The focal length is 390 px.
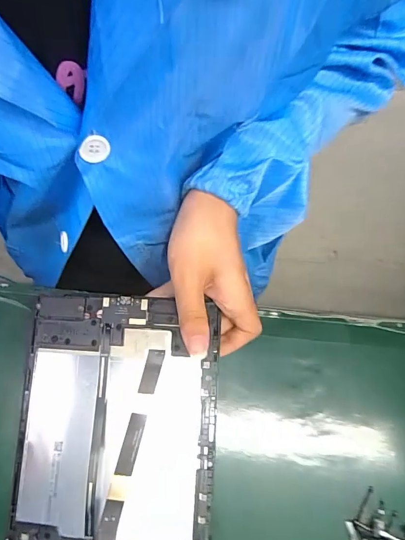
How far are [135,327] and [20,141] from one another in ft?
0.500

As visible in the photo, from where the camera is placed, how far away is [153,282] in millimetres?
404

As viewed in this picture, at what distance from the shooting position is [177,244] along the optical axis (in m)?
0.298

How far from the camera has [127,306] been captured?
0.306 m

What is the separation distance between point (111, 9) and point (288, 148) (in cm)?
17.4

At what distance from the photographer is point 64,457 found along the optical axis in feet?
0.913

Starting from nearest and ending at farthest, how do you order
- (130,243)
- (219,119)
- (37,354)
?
(219,119) → (37,354) → (130,243)

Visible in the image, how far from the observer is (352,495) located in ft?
1.067

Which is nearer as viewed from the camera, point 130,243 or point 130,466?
point 130,466

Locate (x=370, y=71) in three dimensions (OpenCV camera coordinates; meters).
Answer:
(0.130, -0.155, 0.341)

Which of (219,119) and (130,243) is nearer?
(219,119)

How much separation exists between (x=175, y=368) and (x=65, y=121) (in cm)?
18.5

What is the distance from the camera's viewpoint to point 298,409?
343 millimetres

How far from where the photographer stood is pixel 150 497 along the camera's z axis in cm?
27.5

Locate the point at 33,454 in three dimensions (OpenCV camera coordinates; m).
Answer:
(-0.130, 0.142, 0.278)

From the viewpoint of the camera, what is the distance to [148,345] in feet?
0.987

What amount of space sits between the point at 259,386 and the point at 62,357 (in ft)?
0.560

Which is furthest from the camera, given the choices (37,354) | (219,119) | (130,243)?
(130,243)

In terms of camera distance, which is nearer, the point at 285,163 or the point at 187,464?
the point at 187,464

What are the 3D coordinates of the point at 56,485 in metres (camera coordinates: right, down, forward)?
(-0.111, 0.164, 0.274)

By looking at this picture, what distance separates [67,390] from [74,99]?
0.204m

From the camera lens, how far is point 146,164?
10.40 inches

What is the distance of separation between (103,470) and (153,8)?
0.279m
